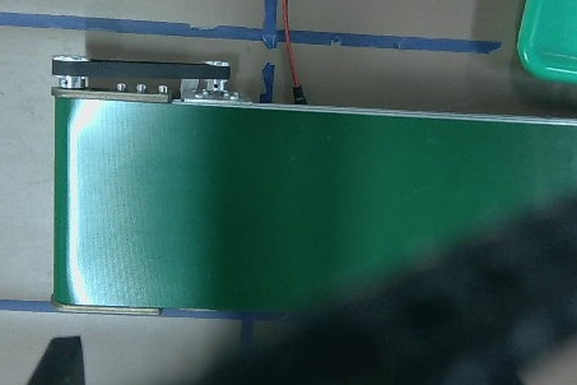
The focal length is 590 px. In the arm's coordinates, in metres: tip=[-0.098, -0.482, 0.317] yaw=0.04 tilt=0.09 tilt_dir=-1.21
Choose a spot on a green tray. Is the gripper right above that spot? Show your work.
Green tray: at (567, 43)
Where the gripper would land: (219, 148)
Offset right in the picture ≈ 0.283 m
Offset up in the picture ≈ 0.067 m
Picture right, in the arm's axes = (cos(yaw), sin(yaw)) = (cos(0.04), sin(0.04)) = (0.999, 0.040)
Picture up, in the arm's axes = (-sin(yaw), cos(yaw)) = (-0.040, 0.999)
Move = offset right × picture right + offset up × picture up = 0.283 × (0.999, 0.040) + 0.067 × (-0.040, 0.999) = (0.280, 0.078) m
Goal = tip + move = (-0.098, -0.482) + (0.280, 0.078) = (0.182, -0.404) m
Distance to move = √(0.280² + 0.078²) = 0.291 m
Lined up (within 0.02 m)? 0.291 ≥ 0.02, so no
